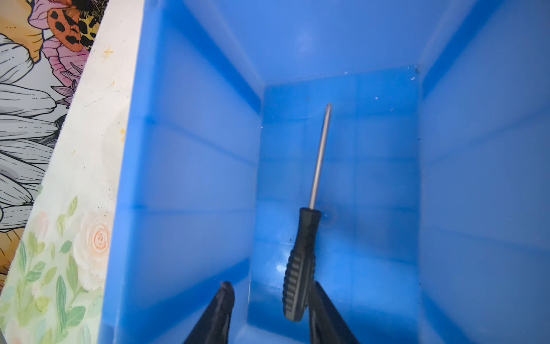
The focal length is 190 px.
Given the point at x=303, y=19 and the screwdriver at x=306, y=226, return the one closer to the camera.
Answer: The point at x=303, y=19.
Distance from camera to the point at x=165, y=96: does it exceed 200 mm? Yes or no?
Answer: No.
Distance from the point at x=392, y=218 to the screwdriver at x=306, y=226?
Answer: Around 61 mm.
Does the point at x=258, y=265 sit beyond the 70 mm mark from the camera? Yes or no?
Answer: Yes.
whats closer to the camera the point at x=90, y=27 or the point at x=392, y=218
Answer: The point at x=392, y=218.
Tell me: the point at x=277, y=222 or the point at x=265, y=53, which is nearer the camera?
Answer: The point at x=265, y=53.
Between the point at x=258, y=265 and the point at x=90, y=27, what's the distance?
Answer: Around 482 mm.
